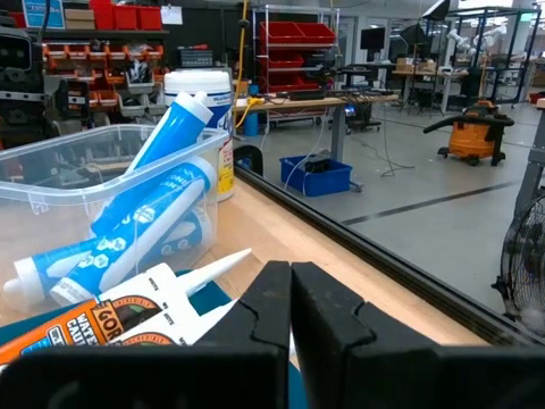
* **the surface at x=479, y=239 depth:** 225.1 cm
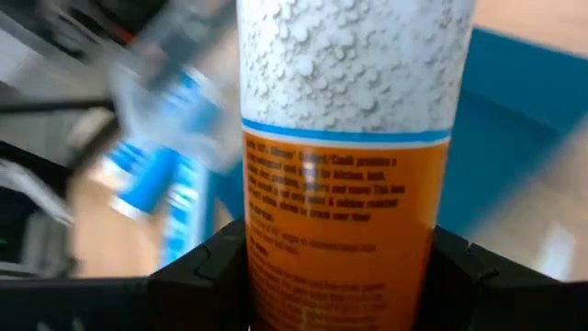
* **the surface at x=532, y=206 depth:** 20.8 cm
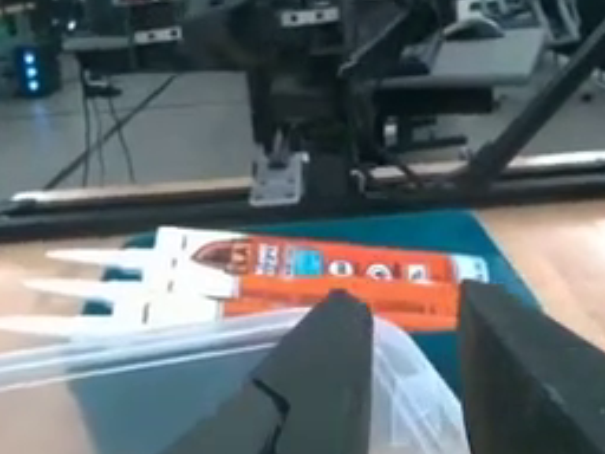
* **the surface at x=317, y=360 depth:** 8.0 cm
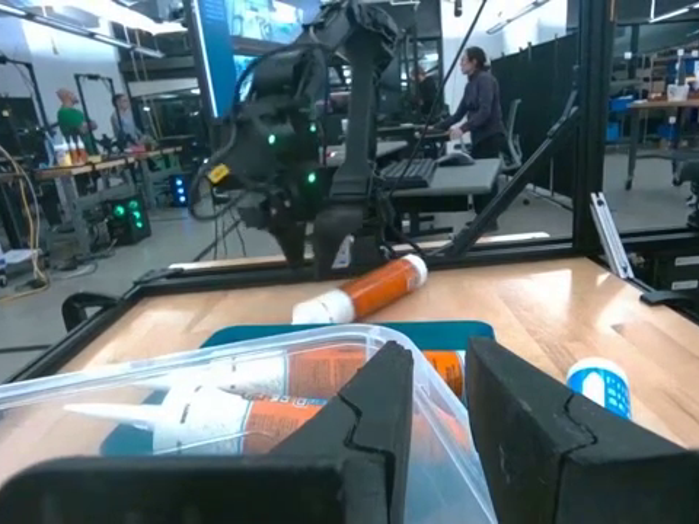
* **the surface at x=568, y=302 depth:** 61.7 cm
